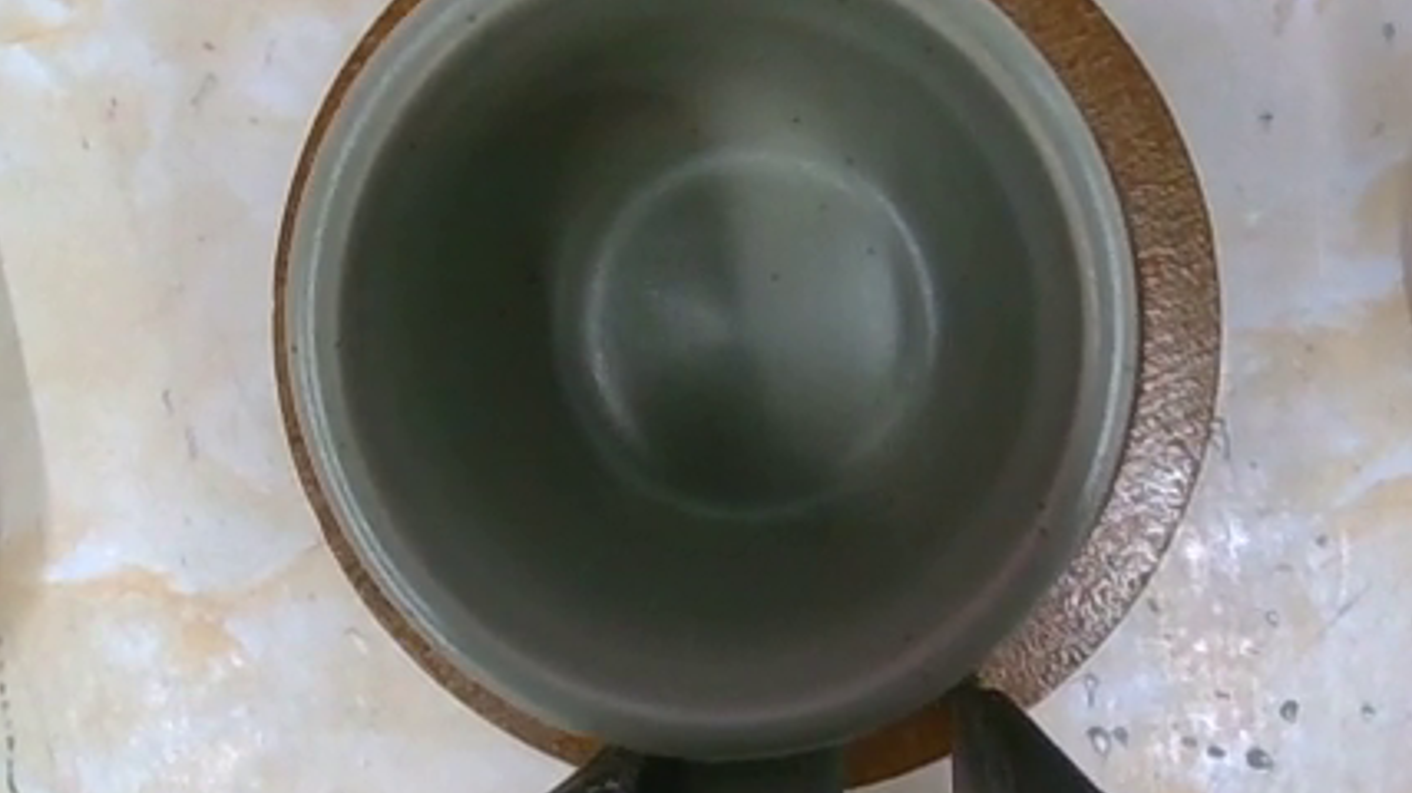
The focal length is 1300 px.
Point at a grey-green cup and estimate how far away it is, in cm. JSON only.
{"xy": [712, 265], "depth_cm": 13.8}
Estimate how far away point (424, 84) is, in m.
0.105
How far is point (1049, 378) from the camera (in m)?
0.114
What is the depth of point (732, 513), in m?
0.141
